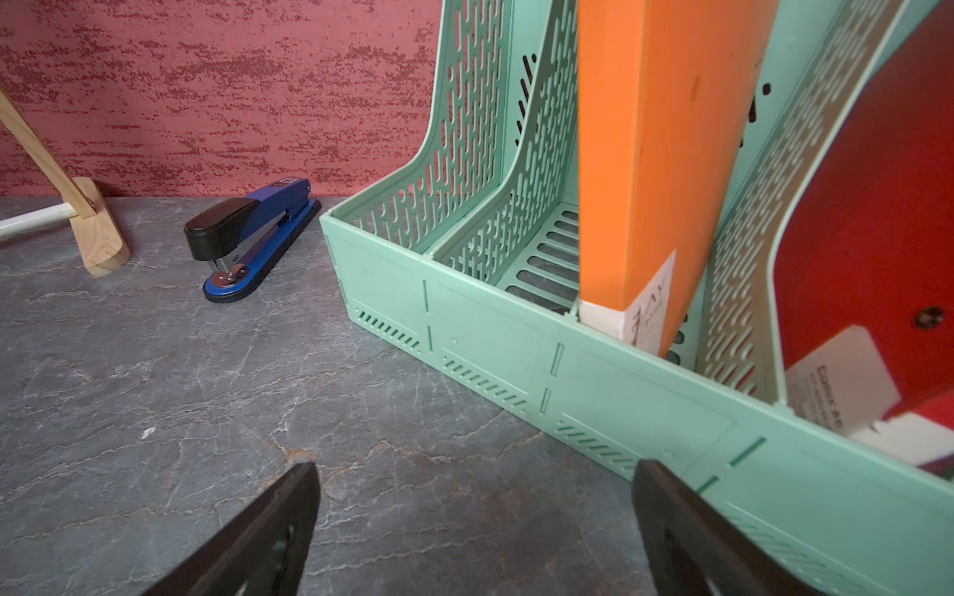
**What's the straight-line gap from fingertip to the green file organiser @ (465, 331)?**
10.2cm

